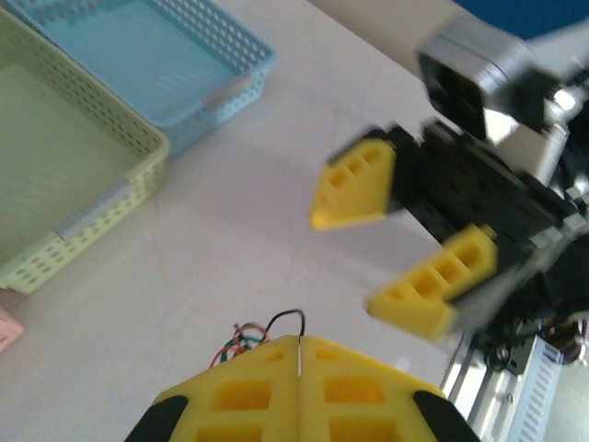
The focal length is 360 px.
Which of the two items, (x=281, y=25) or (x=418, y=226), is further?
(x=281, y=25)

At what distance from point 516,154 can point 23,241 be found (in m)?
0.450

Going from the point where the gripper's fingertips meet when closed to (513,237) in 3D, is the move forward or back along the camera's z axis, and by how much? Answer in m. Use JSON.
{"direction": "forward", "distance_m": 0.063}

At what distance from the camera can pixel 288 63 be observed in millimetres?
609

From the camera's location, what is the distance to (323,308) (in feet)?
1.407

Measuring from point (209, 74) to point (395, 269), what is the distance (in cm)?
39.6

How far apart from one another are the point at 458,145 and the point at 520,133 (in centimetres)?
3.0

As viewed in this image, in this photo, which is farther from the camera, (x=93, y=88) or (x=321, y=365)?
(x=93, y=88)

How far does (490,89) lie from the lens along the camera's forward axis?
0.445 ft

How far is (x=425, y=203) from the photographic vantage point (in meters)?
0.229

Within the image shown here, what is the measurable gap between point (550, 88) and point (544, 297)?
14.14 inches

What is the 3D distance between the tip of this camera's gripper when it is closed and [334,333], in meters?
0.342

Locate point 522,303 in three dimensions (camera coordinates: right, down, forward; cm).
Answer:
(28.3, 10.3, 44.6)

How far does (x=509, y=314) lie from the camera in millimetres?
462

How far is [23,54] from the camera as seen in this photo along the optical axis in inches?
17.71

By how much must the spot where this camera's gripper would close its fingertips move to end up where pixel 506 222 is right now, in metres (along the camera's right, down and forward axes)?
(0.094, -0.034, 0.069)

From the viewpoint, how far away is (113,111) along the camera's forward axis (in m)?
0.416

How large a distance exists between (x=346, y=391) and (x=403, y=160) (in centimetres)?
16.6

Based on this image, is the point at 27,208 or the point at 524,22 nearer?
the point at 27,208

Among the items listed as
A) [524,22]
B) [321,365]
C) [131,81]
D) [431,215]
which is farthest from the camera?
[524,22]

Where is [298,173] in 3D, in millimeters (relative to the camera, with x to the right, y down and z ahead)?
(5, -66, 509)

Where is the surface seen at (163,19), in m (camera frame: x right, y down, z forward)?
(-0.212, -0.323, 0.577)

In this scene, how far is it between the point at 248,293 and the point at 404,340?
0.197 m

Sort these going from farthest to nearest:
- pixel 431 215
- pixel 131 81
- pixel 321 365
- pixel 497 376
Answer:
pixel 131 81
pixel 497 376
pixel 431 215
pixel 321 365

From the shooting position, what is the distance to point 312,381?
69mm

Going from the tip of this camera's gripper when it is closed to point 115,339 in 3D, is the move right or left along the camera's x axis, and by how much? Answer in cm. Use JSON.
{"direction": "left", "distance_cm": 18.3}

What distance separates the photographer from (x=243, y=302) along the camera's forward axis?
41.0 cm
